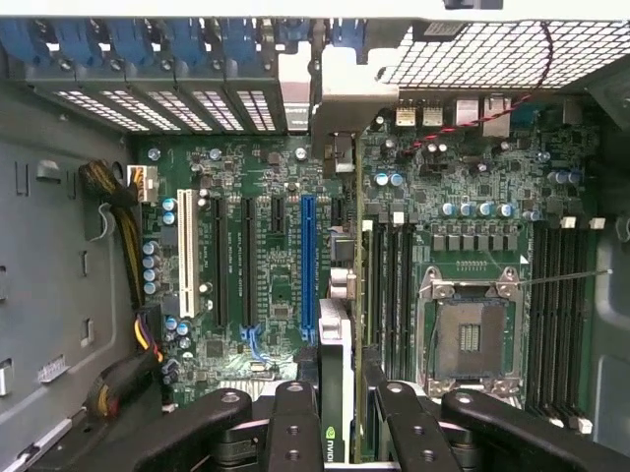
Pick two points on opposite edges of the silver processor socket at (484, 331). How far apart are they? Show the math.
True size ≈ 7.6 cm
Endpoints: (417, 331), (522, 332)
Apparent size = √((522 − 417)² + (332 − 331)²) = 105 px
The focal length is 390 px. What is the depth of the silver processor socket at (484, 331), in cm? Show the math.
Depth = focal length × true size ÷ apparent size = 390 × 7.6 ÷ 105 = 28.2 cm
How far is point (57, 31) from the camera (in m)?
0.14
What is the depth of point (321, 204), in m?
0.27
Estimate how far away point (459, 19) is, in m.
0.12
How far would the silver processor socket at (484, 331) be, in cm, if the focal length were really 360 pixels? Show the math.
Depth = focal length × true size ÷ apparent size = 360 × 7.6 ÷ 105 = 26.1 cm
